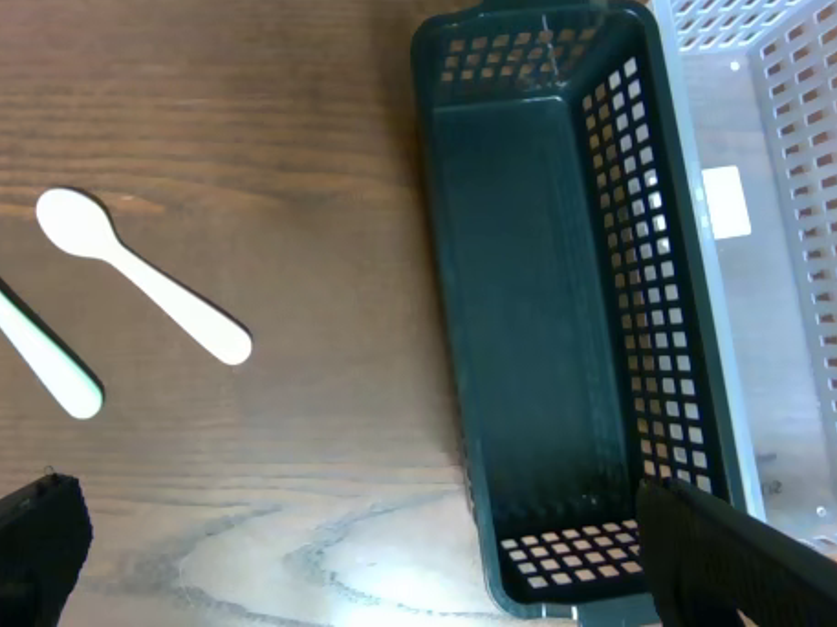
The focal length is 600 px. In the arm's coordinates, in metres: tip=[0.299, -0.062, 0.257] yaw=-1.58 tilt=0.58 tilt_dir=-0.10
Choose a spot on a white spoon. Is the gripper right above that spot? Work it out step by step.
White spoon: at (193, 316)
Going straight down, the gripper lands at: (326, 405)
Gap right in the picture ≈ -0.081 m
Gap up in the picture ≈ 0.052 m
Picture right, in the arm's axes = (cos(yaw), sin(yaw)) = (cos(-1.58), sin(-1.58)) = (-0.009, -1.000)
Picture up, in the arm's axes = (-sin(yaw), cos(yaw)) = (1.000, -0.009)
Move = gap right × picture right + gap up × picture up = -0.081 × (-0.009, -1.000) + 0.052 × (1.000, -0.009) = (0.053, 0.081) m
Goal = tip + move = (0.299, -0.062) + (0.053, 0.081) = (0.352, 0.019) m
Length of the move = √(0.053² + 0.081²) = 0.097 m
Lined up (within 0.02 m)? 0.097 ≥ 0.02, so no
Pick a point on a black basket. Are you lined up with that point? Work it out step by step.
Black basket: at (554, 297)
Going straight down, the gripper lands at: (326, 405)
Gap right in the picture ≈ 0.139 m
Gap up in the picture ≈ 0.067 m
Picture right, in the arm's axes = (cos(yaw), sin(yaw)) = (cos(-1.58), sin(-1.58)) = (-0.009, -1.000)
Picture up, in the arm's axes = (-sin(yaw), cos(yaw)) = (1.000, -0.009)
Move = gap right × picture right + gap up × picture up = 0.139 × (-0.009, -1.000) + 0.067 × (1.000, -0.009) = (0.066, -0.140) m
Goal = tip + move = (0.299, -0.062) + (0.066, -0.140) = (0.365, -0.202) m
Length of the move = √(0.066² + (-0.140)²) = 0.155 m
Lined up (within 0.02 m)? 0.155 ≥ 0.02, so no
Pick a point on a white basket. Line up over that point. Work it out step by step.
White basket: at (810, 206)
Going straight down, the gripper lands at: (326, 405)
Gap right in the picture ≈ 0.295 m
Gap up in the picture ≈ 0.125 m
Picture right, in the arm's axes = (cos(yaw), sin(yaw)) = (cos(-1.58), sin(-1.58)) = (-0.009, -1.000)
Picture up, in the arm's axes = (-sin(yaw), cos(yaw)) = (1.000, -0.009)
Move = gap right × picture right + gap up × picture up = 0.295 × (-0.009, -1.000) + 0.125 × (1.000, -0.009) = (0.122, -0.296) m
Goal = tip + move = (0.299, -0.062) + (0.122, -0.296) = (0.421, -0.358) m
Length of the move = √(0.122² + (-0.296)²) = 0.320 m
Lined up before the move (within 0.02 m)? 0.320 ≥ 0.02, so no
